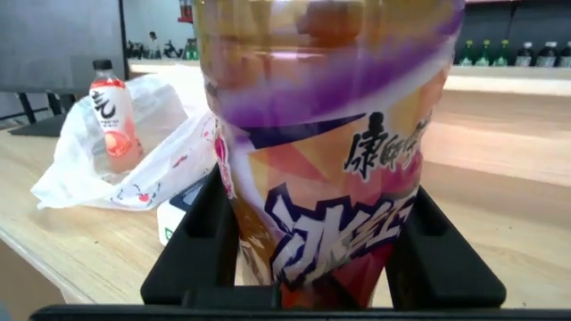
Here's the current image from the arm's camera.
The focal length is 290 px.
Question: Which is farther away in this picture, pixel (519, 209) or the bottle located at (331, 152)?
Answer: Pixel (519, 209).

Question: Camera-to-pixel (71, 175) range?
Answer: About 0.455 m.

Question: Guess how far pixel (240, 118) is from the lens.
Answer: About 0.065 m.

